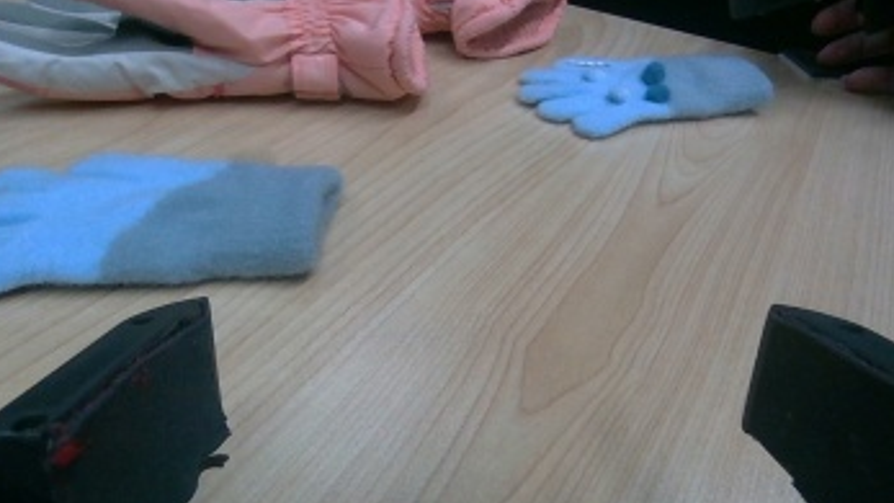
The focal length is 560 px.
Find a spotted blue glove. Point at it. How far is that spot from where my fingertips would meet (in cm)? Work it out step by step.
Where the fingertips would meet: pixel (478, 342), depth: about 11.4 cm
Spotted blue glove: pixel (601, 94), depth: about 29.2 cm
Ahead = object depth - fingertip depth = 29.2 - 11.4 = 17.8 cm
Right of the fingertips: about 8.0 cm
Down from the fingertips: about -11.8 cm
Distance = sqrt(ahead^2 + right^2 + down^2) = sqrt(17.8^2 + 8.0^2 + (-11.8)^2) = 22.8 cm
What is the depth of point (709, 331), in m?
0.180
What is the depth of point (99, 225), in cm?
18.3
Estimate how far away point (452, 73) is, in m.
0.321
